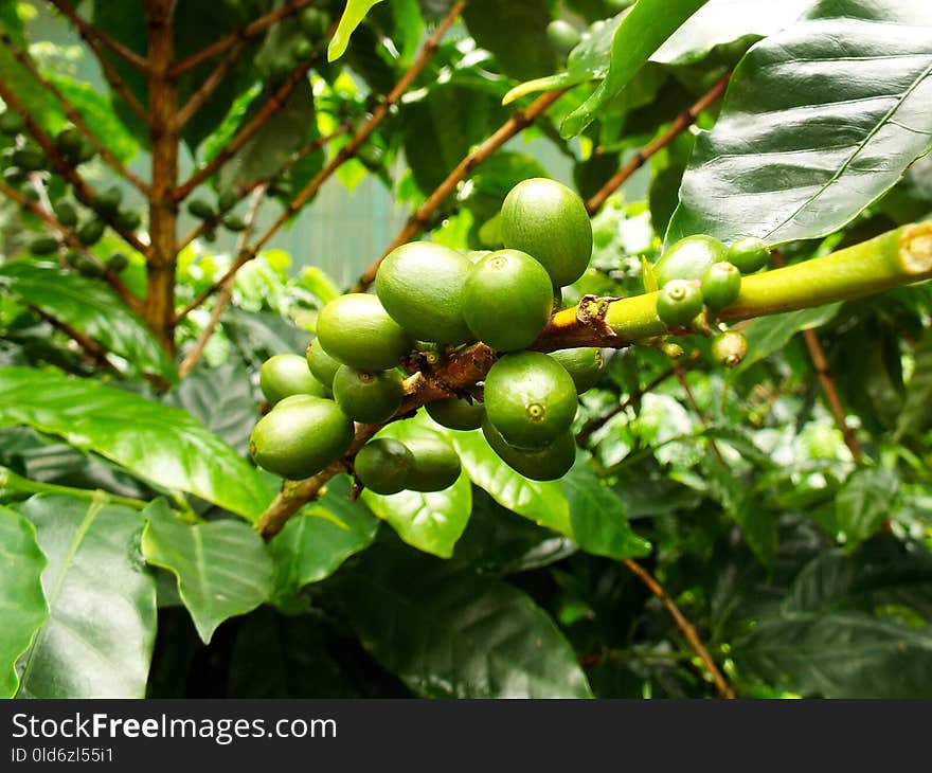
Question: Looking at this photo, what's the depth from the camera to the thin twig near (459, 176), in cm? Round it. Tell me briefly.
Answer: About 31 cm.

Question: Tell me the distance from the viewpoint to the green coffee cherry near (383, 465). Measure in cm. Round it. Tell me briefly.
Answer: 18 cm, roughly.

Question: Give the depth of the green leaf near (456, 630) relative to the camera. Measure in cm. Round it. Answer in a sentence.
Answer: That's 27 cm.

